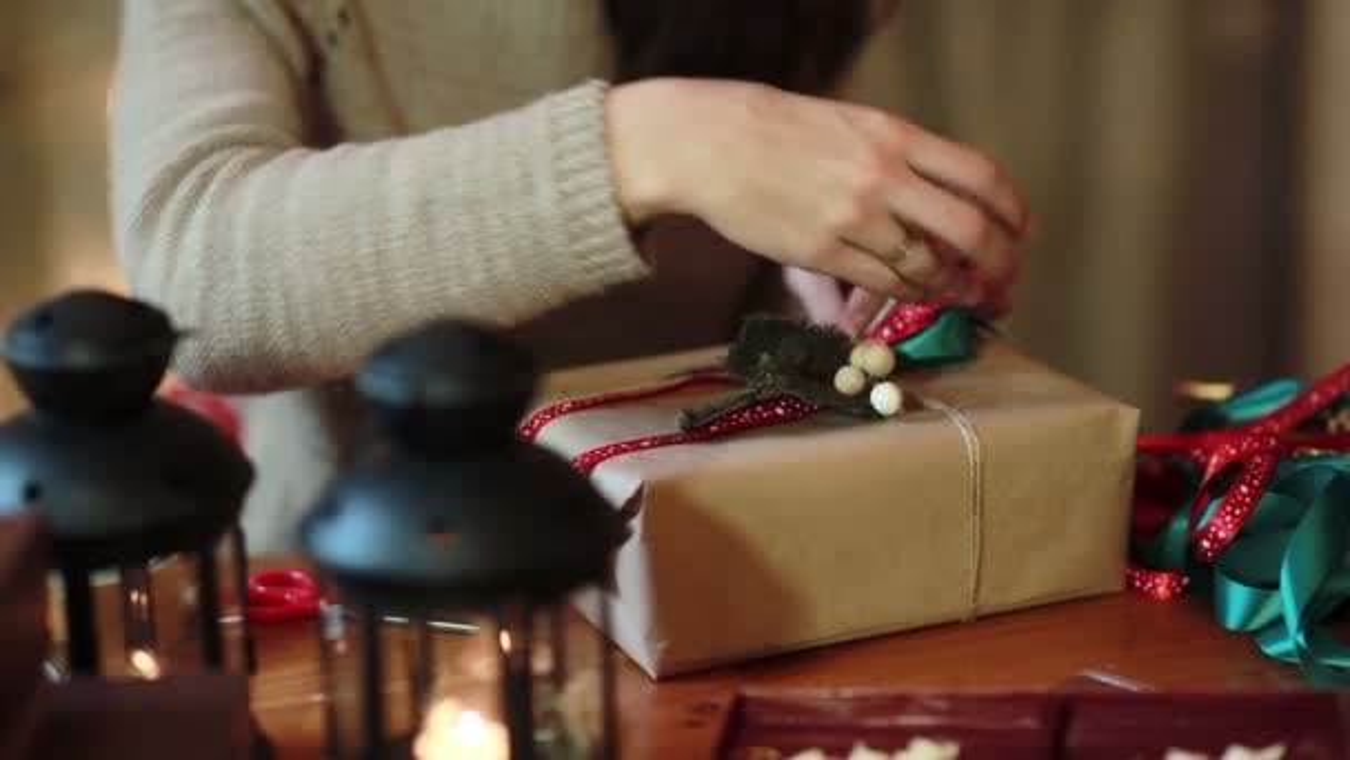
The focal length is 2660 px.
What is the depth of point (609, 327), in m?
1.765
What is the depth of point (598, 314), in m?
1.757
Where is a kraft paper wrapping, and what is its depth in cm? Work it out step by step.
Location: (855, 512)
Edge pixels: (633, 534), (1131, 485)
Size in the image = sqrt((1131 - 633)^2 + (534 - 485)^2) = 500 px
Physical size: about 25.0 cm
Distance from the camera = focal length * physical size / size in the image = 2660 * 25.0 / 500 = 133.0 cm
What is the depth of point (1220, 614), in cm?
136.2
